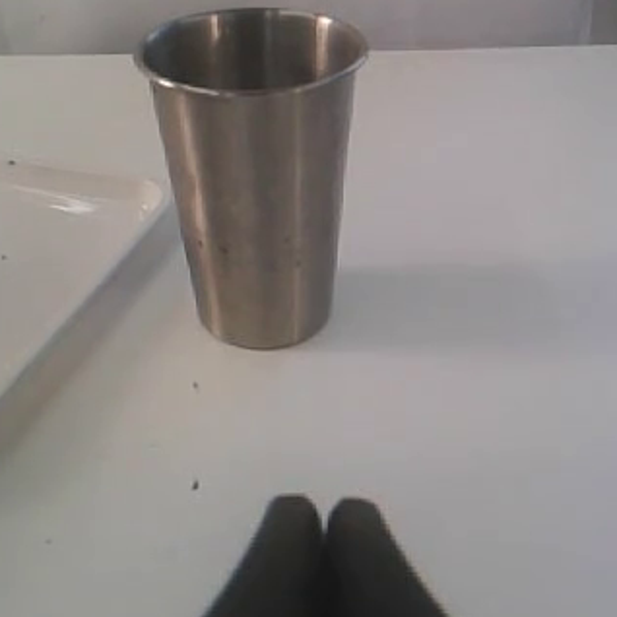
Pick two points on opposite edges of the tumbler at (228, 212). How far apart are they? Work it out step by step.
Real size ≈ 13.7 cm
Edge pixels: (211, 333), (258, 8)
Apparent size = sqrt((258 - 211)^2 + (333 - 8)^2) = 328 px
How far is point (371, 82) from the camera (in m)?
0.677
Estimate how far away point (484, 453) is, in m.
0.361
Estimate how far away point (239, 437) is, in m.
0.369
